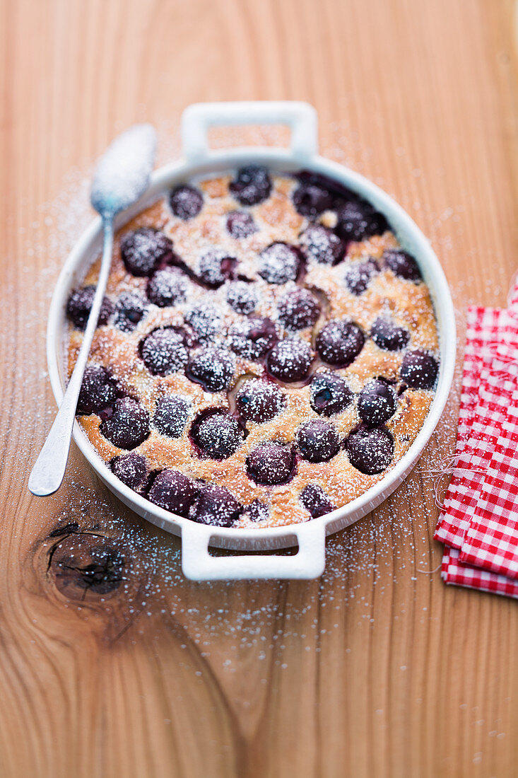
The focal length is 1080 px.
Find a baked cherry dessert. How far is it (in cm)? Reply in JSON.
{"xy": [256, 349], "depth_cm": 50.4}
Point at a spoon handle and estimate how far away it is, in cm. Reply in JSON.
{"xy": [68, 404], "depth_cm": 48.0}
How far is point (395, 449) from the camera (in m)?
0.490
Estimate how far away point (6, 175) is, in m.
0.570
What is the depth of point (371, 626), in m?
0.492
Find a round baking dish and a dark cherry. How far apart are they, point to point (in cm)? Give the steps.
Round baking dish: pixel (408, 242), depth ≈ 52.2 cm
Dark cherry: pixel (126, 424), depth ≈ 49.0 cm
Gap in the image plane ≈ 15.9 cm
Depth gap = 52.2 - 49.0 = 3.2 cm
Distance = √(gap in the image plane² + depth gap²) = √(15.9² + 3.2²) = 16.2 cm
